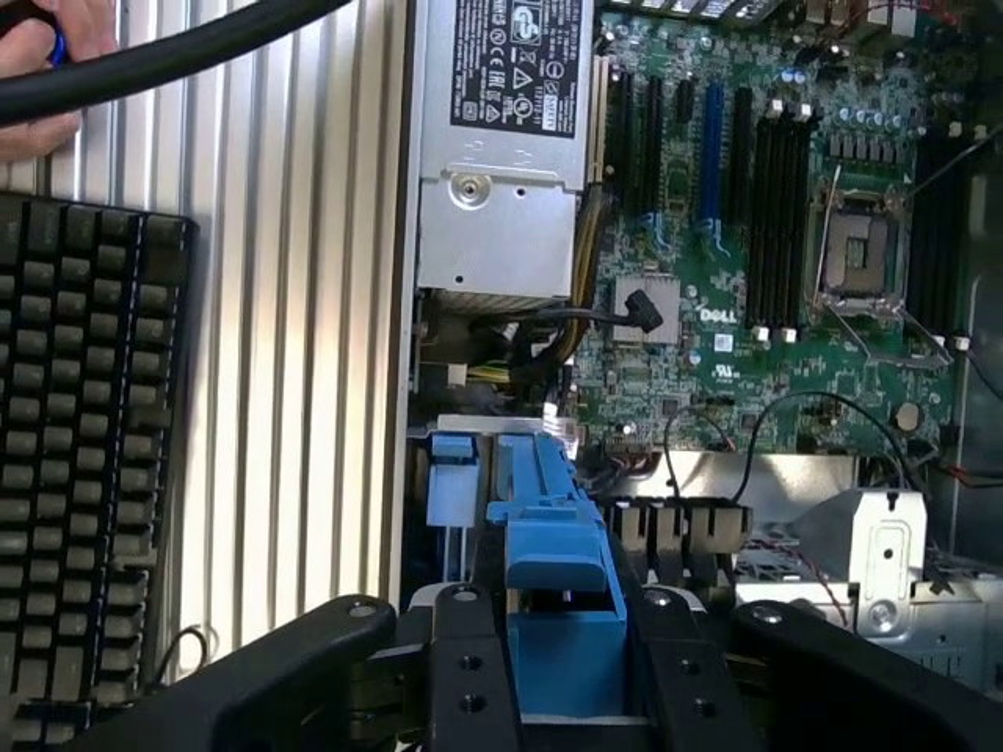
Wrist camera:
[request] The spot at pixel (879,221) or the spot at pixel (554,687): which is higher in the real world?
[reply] It's the spot at pixel (554,687).
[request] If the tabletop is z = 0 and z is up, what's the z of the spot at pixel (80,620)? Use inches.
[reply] Its height is 1.6 in.
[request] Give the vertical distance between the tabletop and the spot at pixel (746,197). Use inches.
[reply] It's 0.8 in up.
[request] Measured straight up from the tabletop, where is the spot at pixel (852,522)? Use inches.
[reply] It's 3.8 in up.
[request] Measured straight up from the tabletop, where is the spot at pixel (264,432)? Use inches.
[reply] It's 0.0 in up.
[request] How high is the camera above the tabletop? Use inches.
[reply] The camera is at 16.5 in.
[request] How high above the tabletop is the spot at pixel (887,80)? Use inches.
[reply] Its height is 0.6 in.
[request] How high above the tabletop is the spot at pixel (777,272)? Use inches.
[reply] It's 0.7 in up.
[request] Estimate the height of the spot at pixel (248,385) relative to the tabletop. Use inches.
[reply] It's 0.0 in up.
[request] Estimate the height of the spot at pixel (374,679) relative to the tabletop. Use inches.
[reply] It's 12.6 in up.
